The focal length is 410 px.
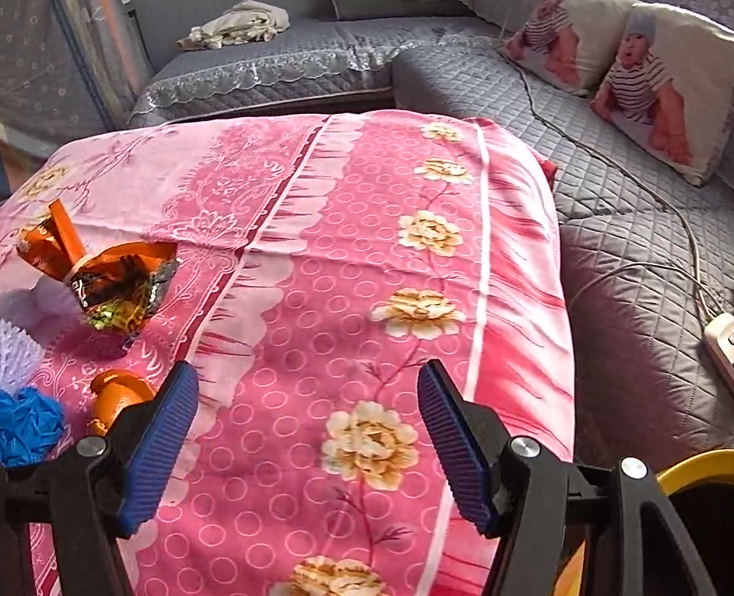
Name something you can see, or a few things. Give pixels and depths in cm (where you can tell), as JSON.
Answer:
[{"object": "grey quilted sofa", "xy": [640, 202], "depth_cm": 55.8}, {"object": "yellow-rimmed black bin", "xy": [726, 552]}]

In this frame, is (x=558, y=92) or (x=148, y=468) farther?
(x=558, y=92)

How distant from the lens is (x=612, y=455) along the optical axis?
15.37 inches

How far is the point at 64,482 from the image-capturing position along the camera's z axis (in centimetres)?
5.5

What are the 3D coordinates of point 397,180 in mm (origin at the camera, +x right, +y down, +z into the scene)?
(29, -103, 352)

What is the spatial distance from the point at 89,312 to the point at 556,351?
0.346 m

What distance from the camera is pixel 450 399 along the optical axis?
101mm

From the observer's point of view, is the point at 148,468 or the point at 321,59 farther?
the point at 321,59

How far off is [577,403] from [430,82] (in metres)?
0.830

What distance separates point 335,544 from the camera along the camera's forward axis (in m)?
0.167

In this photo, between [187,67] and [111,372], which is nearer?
[111,372]

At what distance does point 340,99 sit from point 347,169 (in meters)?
1.069

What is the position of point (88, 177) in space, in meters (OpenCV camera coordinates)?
(-0.376, -0.160, 0.440)

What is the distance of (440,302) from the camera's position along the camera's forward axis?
10.29 inches

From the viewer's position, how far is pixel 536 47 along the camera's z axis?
0.954 metres

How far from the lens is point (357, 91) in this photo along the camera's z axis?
127.3cm

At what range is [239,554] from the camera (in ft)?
0.532

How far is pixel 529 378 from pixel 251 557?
195mm
